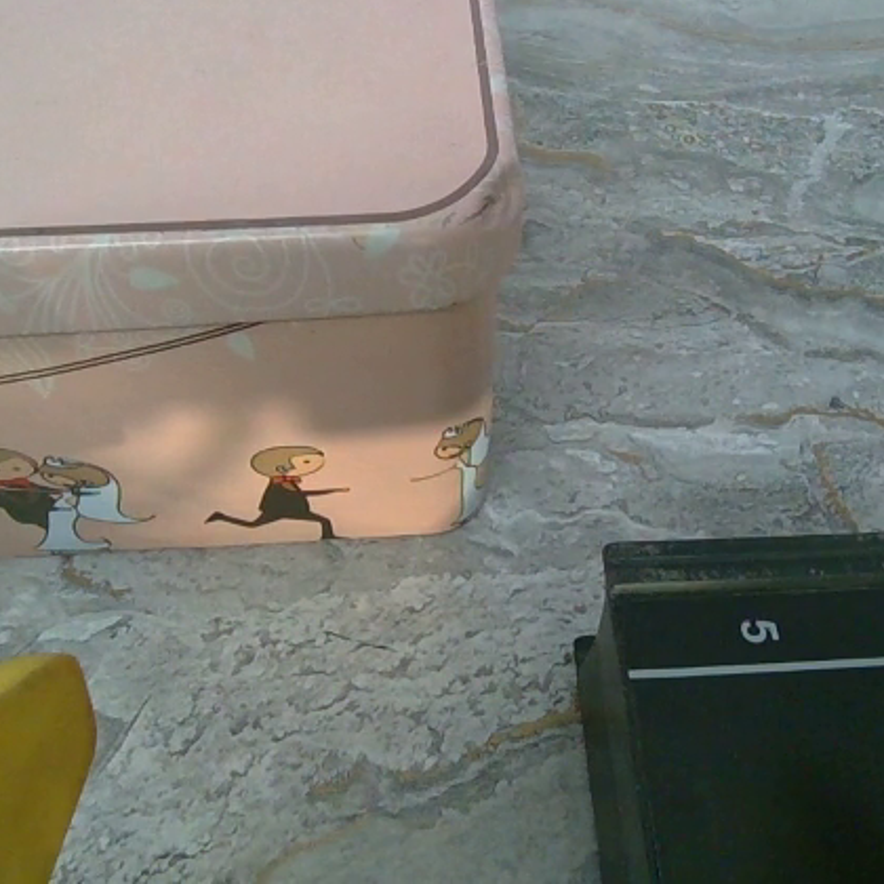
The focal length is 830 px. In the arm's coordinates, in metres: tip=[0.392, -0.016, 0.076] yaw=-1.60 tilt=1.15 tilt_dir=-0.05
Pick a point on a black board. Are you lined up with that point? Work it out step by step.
Black board: pixel (739, 672)
Spot straight below the gripper: (486, 814)
Error right in the image ~ 0.034 m
Error up in the image ~ 0.009 m
Image right, in the arm's axes = (cos(yaw), sin(yaw)) = (cos(-1.60), sin(-1.60)) = (-0.029, -1.000)
Image up, in the arm's axes = (-sin(yaw), cos(yaw)) = (1.000, -0.029)
Move = error right * image right + error up * image up = 0.034 * (-0.029, -1.000) + 0.009 * (1.000, -0.029) = (0.008, -0.034) m
Target = tip + move = (0.392, -0.016) + (0.008, -0.034) = (0.400, -0.050) m
Distance to move = sqrt(0.008**2 + (-0.034)**2) = 0.035 m
Lined up (within 0.02 m)? 0.035 >= 0.02, so no
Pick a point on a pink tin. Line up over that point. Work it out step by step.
Pink tin: pixel (169, 188)
Spot straight below the gripper: (486, 814)
Error right in the image ~ -0.042 m
Error up in the image ~ 0.053 m
Image right, in the arm's axes = (cos(yaw), sin(yaw)) = (cos(-1.60), sin(-1.60)) = (-0.029, -1.000)
Image up, in the arm's axes = (-sin(yaw), cos(yaw)) = (1.000, -0.029)
Move = error right * image right + error up * image up = -0.042 * (-0.029, -1.000) + 0.053 * (1.000, -0.029) = (0.054, 0.040) m
Target = tip + move = (0.392, -0.016) + (0.054, 0.040) = (0.446, 0.024) m
Distance to move = sqrt(0.054**2 + 0.040**2) = 0.067 m
Lined up before moving (within 0.02 m)? 0.067 >= 0.02, so no
